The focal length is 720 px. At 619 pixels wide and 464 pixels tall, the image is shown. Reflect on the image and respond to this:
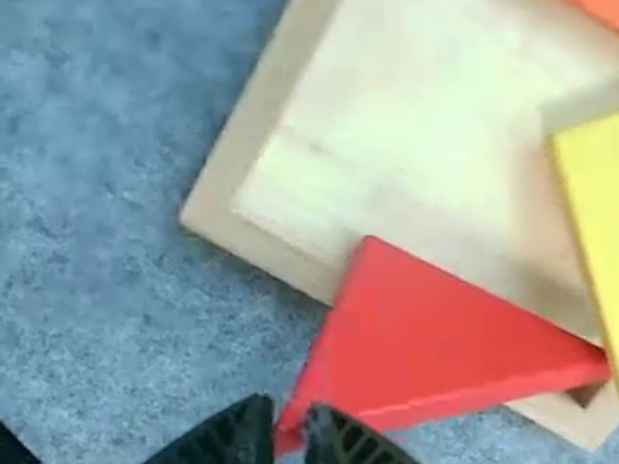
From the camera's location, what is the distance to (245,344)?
0.19m

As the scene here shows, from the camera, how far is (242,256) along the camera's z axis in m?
0.18

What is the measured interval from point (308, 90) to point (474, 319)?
6.7cm

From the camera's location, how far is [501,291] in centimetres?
18.4

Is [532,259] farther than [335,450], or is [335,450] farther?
[532,259]

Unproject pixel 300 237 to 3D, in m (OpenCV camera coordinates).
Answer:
(-0.002, 0.001, 0.180)

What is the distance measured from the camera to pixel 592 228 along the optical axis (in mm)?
168

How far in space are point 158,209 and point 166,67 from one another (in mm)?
34

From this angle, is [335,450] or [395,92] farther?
[395,92]

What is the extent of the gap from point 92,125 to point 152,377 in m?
0.07

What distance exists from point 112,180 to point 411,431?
0.340ft

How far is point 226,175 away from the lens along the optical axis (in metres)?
0.18

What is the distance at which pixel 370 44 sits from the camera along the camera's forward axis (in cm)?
16.9

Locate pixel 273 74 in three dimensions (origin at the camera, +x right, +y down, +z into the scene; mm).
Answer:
(-8, -37, 170)

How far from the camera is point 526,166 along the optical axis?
0.18m

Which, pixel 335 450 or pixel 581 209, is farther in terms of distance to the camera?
pixel 581 209

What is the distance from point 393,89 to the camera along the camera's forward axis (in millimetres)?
171

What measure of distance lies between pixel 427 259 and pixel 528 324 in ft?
0.10

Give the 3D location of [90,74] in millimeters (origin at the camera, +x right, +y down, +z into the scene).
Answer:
(-51, -37, 171)

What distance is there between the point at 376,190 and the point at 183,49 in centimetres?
5.6

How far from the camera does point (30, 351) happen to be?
0.621ft
